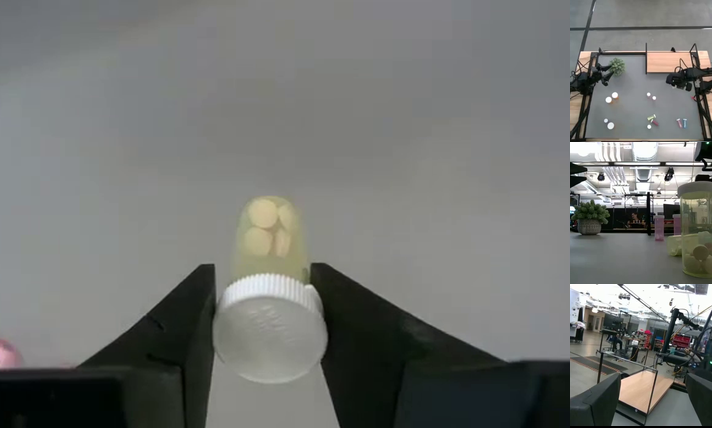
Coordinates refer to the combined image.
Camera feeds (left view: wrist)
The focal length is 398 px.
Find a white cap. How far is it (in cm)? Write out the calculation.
Location: (267, 329)
Endpoints: (213, 329), (325, 329)
Size in the image = 325 − 213 = 112 px
Real size ≈ 2.4 cm
Distance = focal length × real size ÷ size in the image = 398 × 2.4 ÷ 112 = 8.5 cm
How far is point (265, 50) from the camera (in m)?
0.161
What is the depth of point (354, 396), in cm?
7.6
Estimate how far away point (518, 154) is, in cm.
15.9
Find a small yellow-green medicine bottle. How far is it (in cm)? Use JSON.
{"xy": [269, 239], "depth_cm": 10.2}
